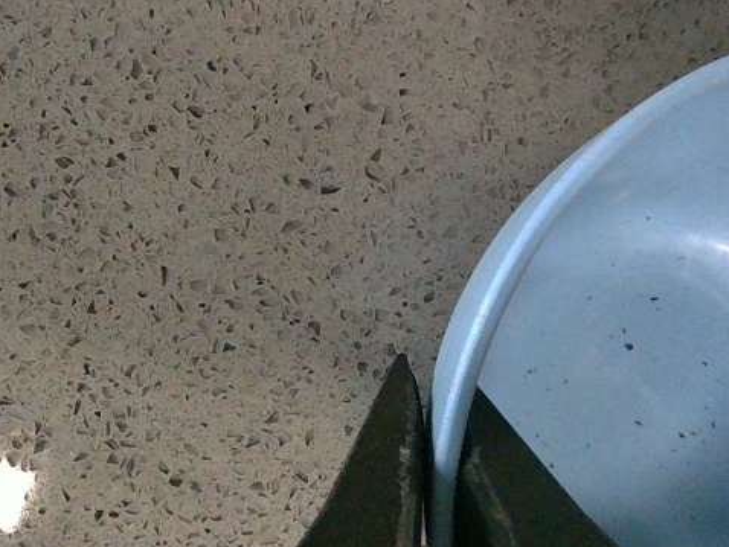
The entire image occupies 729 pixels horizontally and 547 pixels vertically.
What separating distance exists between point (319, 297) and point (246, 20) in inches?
2.41

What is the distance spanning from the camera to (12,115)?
12.1 cm

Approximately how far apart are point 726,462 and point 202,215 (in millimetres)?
127

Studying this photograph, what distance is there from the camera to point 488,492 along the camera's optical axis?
0.070 meters

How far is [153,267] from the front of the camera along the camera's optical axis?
0.416ft

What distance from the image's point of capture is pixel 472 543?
0.074 meters

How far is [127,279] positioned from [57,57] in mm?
48

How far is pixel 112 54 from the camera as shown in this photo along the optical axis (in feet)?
0.403

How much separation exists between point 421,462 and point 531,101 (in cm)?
9.3

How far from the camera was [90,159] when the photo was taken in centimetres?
12.4

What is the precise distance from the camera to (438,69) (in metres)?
0.134

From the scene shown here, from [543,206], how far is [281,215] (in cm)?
6.8

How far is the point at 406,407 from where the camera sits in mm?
83

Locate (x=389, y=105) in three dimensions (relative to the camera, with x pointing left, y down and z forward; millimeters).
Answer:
(-6, -37, 133)

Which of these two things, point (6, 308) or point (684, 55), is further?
point (684, 55)

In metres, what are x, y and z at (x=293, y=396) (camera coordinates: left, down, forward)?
(0.015, 0.027, 0.133)

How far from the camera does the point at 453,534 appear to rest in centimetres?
8.0

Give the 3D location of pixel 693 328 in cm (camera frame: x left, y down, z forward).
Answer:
(-7.3, 1.2, 13.4)
